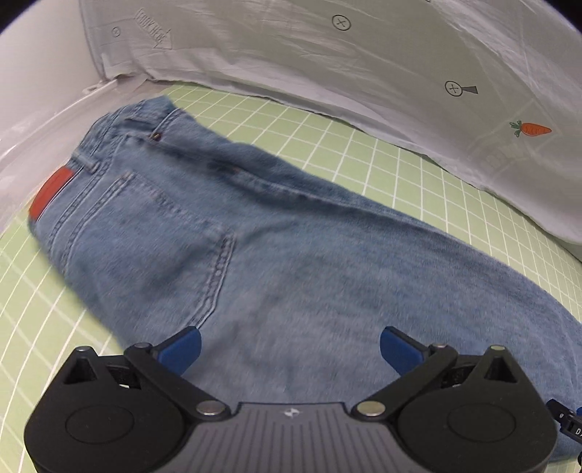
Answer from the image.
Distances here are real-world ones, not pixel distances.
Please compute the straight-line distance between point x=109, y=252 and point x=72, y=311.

7.5 centimetres

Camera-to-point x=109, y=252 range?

18.9 centimetres

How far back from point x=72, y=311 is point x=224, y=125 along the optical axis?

15.9 centimetres

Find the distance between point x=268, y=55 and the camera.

36.5 centimetres

